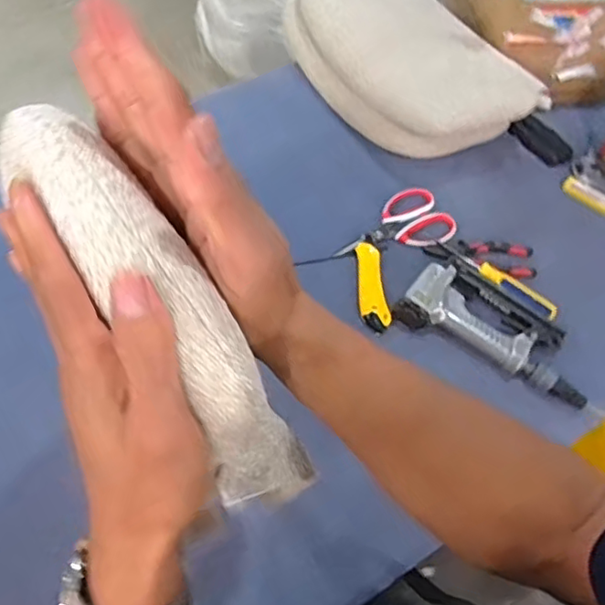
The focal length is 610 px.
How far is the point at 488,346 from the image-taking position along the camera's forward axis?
80.7 cm

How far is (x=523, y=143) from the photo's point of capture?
102.9cm

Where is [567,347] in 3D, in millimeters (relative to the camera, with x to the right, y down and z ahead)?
(401, 69, 978)

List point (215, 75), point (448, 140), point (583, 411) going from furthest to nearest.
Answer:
1. point (215, 75)
2. point (448, 140)
3. point (583, 411)

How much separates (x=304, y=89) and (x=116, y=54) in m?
0.901

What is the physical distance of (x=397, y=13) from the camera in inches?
40.29

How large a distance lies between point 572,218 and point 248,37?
127.5 cm

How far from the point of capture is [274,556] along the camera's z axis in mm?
660

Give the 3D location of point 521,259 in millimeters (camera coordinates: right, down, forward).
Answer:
(310, -62, 908)

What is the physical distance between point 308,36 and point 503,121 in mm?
364

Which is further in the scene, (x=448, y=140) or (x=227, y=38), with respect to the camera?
(x=227, y=38)

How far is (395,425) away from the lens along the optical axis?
1.038 ft

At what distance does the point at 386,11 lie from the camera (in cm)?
102.5

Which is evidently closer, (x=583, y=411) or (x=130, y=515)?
(x=130, y=515)

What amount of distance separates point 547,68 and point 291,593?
0.889 metres

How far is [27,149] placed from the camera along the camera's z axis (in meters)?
0.258

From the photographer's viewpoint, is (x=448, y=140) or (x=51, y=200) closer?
(x=51, y=200)

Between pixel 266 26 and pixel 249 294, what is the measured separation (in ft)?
5.686

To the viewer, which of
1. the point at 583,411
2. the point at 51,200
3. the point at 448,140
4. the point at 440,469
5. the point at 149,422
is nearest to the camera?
the point at 149,422

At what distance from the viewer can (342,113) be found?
104.7 cm

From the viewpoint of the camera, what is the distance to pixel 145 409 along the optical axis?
22.5cm

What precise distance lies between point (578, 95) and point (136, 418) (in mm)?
1091

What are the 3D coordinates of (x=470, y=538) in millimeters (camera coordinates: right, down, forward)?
(91, 130, 349)
